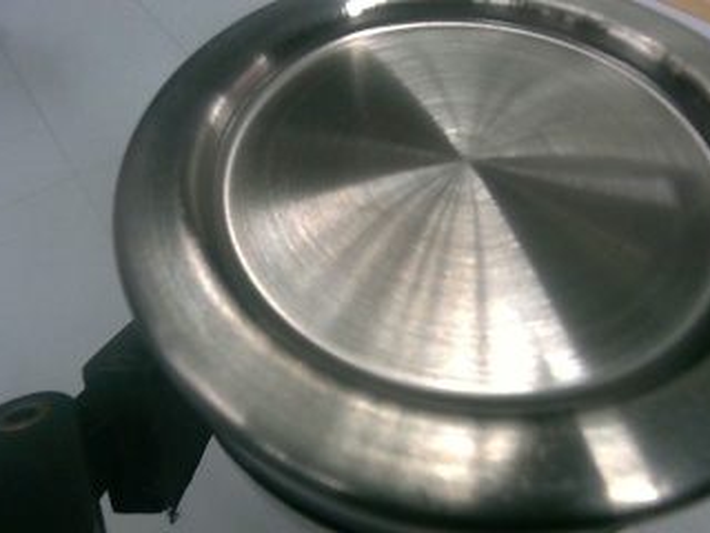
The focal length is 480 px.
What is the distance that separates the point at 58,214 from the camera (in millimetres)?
240

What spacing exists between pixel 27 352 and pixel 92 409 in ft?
0.51

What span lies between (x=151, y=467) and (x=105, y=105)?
270 millimetres

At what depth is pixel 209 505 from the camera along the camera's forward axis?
0.531 feet

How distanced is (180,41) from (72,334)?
0.702 ft

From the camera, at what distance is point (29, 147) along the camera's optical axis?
0.878 ft

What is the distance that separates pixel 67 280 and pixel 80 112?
120 mm

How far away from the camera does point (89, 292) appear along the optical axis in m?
0.21

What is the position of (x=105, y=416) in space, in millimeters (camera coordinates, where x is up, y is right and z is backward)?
(-23, -38, -74)

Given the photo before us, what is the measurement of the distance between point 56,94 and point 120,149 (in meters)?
0.07

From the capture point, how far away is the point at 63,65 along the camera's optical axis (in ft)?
1.02

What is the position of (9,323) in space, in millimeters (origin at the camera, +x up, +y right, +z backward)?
(-24, -144, -207)

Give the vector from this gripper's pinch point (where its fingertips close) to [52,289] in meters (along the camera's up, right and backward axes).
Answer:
(-0.002, -0.146, -0.103)

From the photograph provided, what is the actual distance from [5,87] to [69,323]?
18.4 centimetres

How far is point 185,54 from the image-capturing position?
314 millimetres

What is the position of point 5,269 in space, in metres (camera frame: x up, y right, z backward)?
(-0.002, -0.156, -0.222)

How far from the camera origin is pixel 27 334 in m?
0.20

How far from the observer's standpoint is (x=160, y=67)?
1.005ft

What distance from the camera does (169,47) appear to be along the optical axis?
0.32m
